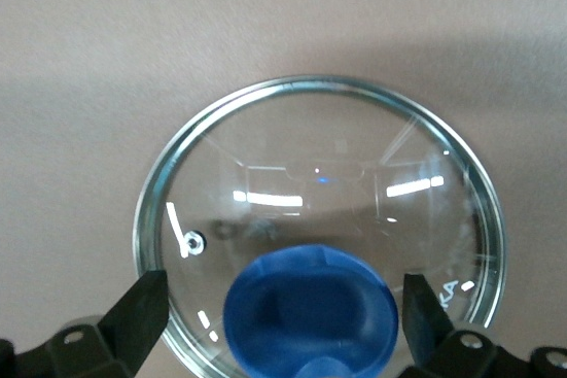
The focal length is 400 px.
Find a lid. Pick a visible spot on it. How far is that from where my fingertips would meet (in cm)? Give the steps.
Where the fingertips would meet: at (285, 296), depth ≈ 16.4 cm
Lid: at (335, 162), depth ≈ 18.6 cm
Forward = object depth − fingertip depth = 18.6 − 16.4 = 2.2 cm
Right of the fingertips ≈ 2.2 cm
Down from the fingertips ≈ -5.5 cm
Straight-line distance = √(forward² + right² + down²) = √(2.2² + 2.2² + (-5.5)²) = 6.3 cm
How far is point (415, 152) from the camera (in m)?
0.18
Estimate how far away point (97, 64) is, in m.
0.19
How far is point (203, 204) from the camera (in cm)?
19.5
